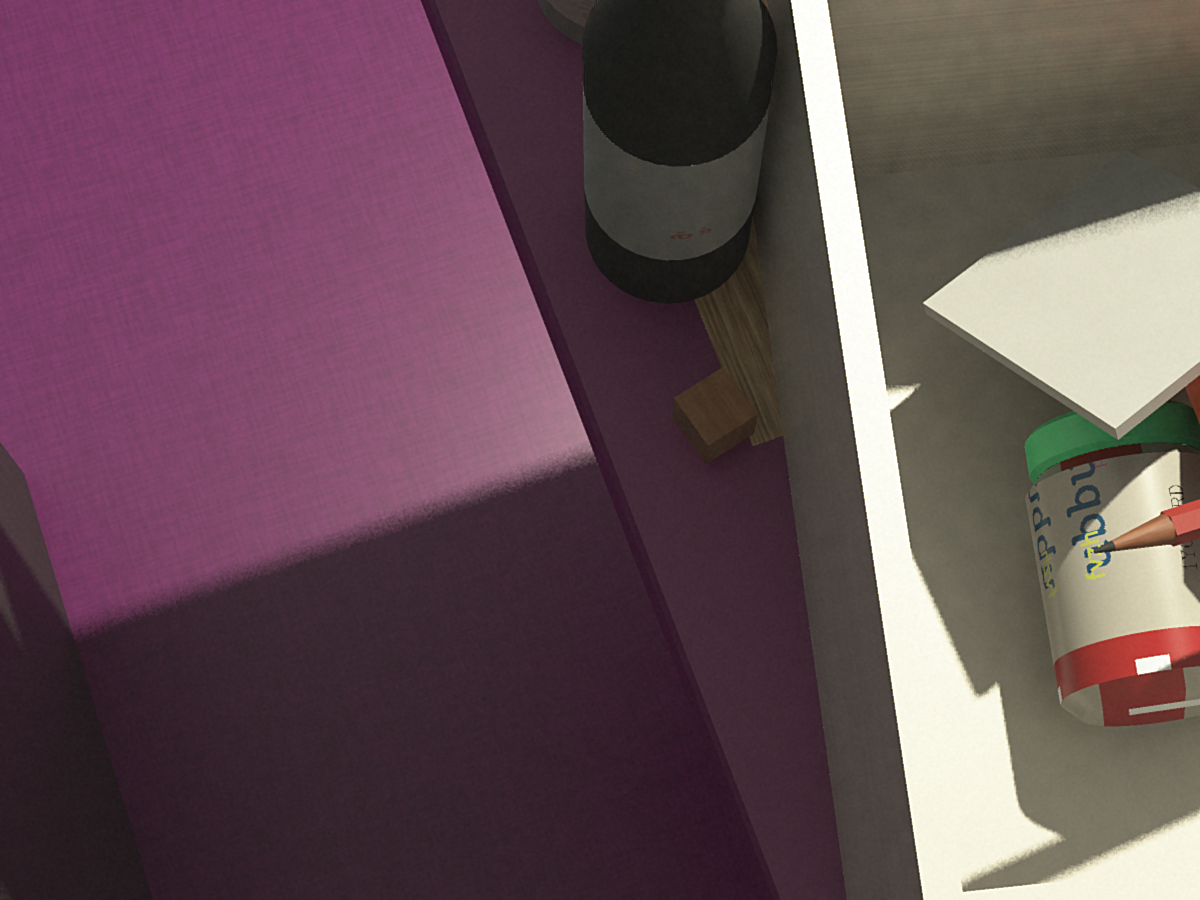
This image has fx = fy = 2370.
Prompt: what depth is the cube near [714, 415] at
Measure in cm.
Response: 81.5

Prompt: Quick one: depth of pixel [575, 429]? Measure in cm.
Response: 162.6

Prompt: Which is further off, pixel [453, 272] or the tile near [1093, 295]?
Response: pixel [453, 272]

